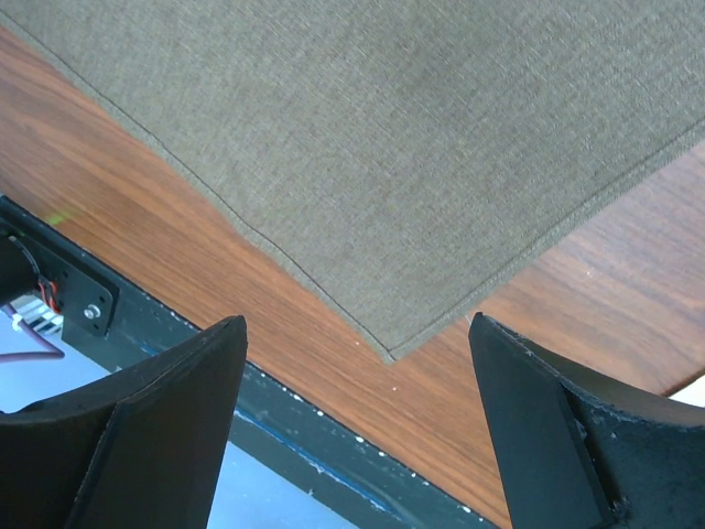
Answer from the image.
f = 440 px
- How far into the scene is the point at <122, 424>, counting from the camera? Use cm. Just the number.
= 7.3
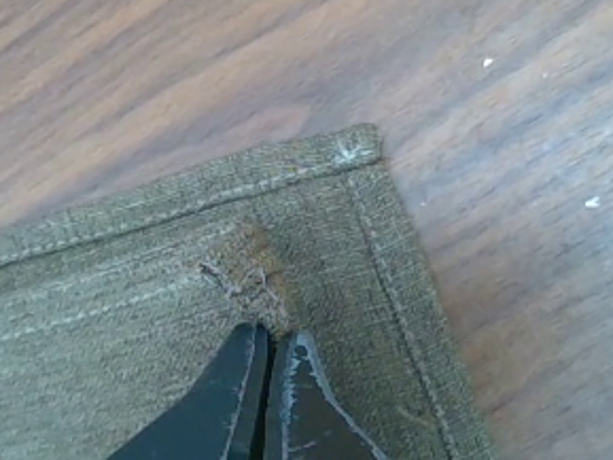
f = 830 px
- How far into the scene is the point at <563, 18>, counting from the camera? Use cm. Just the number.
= 18.0
